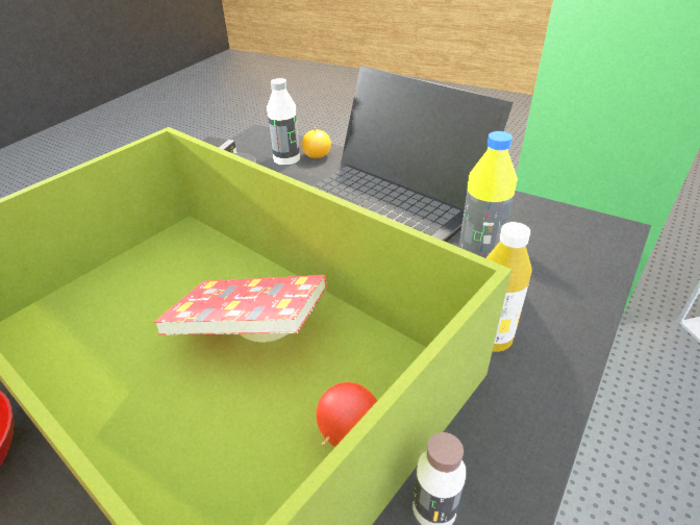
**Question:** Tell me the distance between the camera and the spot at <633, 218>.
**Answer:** The spot at <633, 218> sits about 168.6cm away.

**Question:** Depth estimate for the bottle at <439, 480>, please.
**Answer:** The camera is 43.4cm from the bottle at <439, 480>.

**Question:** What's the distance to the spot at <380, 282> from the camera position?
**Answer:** It's 65.0cm away.

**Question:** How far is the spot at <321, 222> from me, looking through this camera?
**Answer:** Around 66.5cm.

